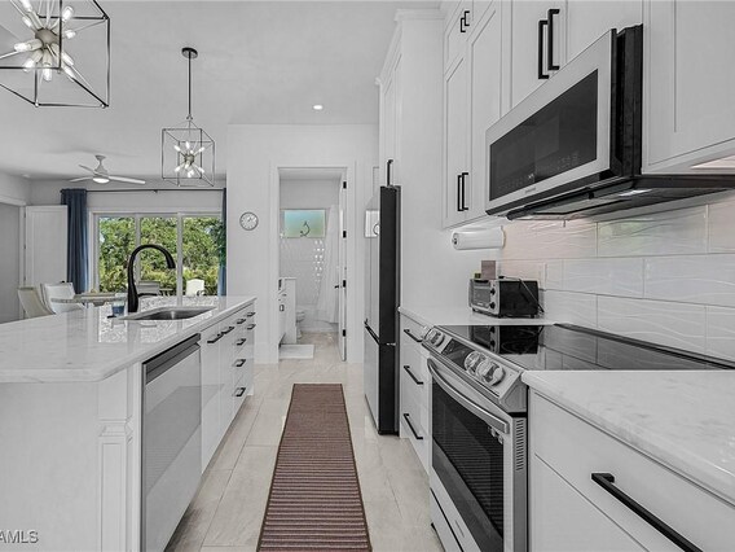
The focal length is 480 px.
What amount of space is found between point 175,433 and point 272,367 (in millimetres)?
3566

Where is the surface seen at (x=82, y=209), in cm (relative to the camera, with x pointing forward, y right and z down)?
(884, -524, -122)

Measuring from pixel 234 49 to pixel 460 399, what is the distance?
332 cm

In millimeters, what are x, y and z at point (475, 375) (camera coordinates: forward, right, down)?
(1352, 301, 276)

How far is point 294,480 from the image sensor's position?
97.0 inches

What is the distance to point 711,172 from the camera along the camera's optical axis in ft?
3.81

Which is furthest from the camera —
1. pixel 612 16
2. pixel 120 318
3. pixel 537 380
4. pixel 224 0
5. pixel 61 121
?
pixel 61 121

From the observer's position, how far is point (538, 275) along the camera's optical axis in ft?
7.80

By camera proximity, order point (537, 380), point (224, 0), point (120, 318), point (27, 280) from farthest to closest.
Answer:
point (27, 280) → point (224, 0) → point (120, 318) → point (537, 380)

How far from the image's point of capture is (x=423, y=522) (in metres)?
2.06

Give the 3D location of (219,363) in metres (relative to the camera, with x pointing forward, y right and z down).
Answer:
(2.62, -0.80, 0.47)

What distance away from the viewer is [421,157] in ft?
10.4

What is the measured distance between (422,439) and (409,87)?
7.20 feet

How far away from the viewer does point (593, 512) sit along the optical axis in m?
0.88

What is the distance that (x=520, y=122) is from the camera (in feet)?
5.67

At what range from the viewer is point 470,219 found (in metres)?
2.49

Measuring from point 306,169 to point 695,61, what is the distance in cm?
501

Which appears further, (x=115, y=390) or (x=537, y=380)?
(x=115, y=390)

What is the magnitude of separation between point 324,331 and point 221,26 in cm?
577

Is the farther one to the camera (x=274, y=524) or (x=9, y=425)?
(x=274, y=524)

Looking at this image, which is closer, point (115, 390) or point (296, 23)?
point (115, 390)

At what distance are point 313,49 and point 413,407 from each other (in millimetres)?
2765

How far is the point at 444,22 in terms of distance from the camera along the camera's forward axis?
3170 millimetres
